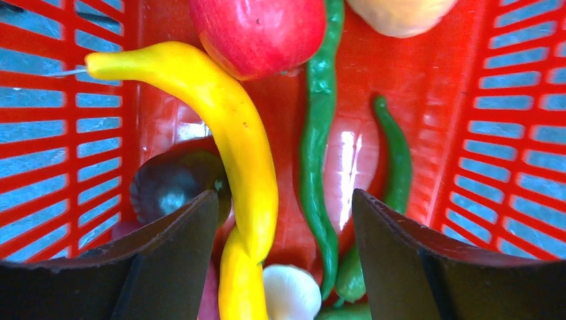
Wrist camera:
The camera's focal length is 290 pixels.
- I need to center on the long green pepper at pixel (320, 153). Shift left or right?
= right
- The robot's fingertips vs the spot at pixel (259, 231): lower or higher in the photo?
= Higher
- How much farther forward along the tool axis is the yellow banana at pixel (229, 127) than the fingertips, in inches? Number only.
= 2.0
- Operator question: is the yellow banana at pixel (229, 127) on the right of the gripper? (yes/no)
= No
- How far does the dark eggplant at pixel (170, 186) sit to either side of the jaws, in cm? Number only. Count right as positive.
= -6.7
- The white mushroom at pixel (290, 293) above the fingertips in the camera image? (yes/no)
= No
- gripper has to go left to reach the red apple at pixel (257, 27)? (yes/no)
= Yes
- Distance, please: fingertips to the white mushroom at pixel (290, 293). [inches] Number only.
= 4.4
